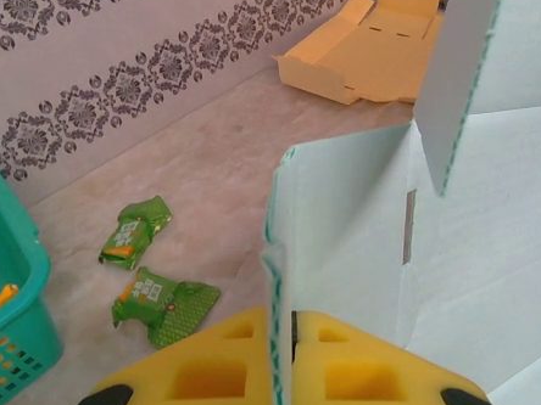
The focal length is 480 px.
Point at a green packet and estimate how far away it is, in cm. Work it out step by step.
Position in the image: (171, 307)
Edges: (127, 287), (199, 324)
Size in pixels = √((199 - 127)² + (324 - 287)²) = 81 px
Real size ≈ 7.0 cm
Depth = focal length × real size / size in pixels = 480 × 7.0 / 81 = 41.5 cm
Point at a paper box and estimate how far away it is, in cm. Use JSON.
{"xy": [479, 231], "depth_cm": 14.3}
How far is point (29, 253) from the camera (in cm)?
33.4
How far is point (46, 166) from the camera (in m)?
0.540
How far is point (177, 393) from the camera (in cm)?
6.5
